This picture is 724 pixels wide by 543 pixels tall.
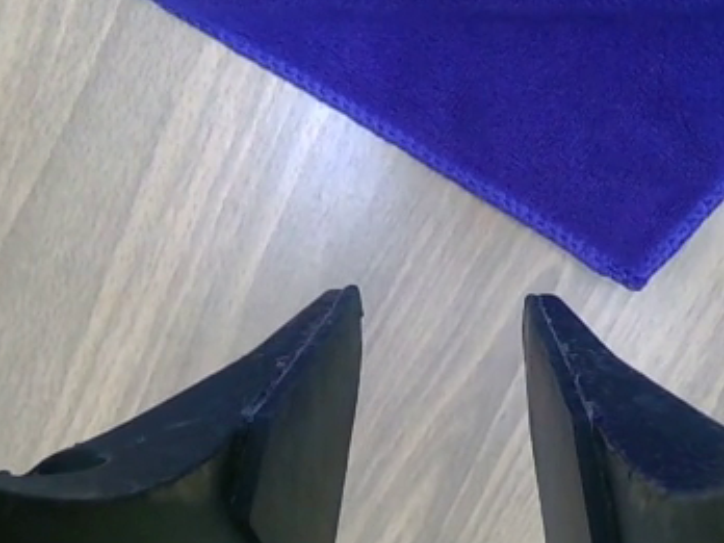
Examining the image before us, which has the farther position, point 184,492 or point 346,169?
point 346,169

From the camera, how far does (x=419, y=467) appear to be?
0.272m

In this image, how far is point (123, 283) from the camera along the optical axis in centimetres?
27.0

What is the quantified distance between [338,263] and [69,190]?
86 mm

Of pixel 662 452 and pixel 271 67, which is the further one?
pixel 271 67

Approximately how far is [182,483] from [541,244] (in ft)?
0.609

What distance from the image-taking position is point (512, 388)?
25.6 centimetres

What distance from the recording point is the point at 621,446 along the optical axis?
0.076 m

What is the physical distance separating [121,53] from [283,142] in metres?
0.053

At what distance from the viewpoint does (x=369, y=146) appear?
23.9 cm

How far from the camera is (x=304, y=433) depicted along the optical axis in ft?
0.346

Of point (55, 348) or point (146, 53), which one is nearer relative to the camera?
point (146, 53)

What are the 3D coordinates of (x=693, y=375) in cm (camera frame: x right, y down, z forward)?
(10.3, 3.2, 24.3)

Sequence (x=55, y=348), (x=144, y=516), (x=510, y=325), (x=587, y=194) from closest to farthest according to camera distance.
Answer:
(x=144, y=516) < (x=587, y=194) < (x=510, y=325) < (x=55, y=348)

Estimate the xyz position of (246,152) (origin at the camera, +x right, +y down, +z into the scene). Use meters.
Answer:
(-0.034, -0.036, 0.247)

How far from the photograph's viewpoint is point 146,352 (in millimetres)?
277

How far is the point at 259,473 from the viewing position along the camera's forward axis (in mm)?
85

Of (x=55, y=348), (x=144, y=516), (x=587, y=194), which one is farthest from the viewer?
(x=55, y=348)

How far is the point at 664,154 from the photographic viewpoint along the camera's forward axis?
22.0cm

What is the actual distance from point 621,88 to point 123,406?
0.190 metres

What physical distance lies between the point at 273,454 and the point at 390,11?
0.530 feet

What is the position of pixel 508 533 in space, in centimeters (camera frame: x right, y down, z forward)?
(5.0, 8.8, 27.4)

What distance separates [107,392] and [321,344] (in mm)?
187
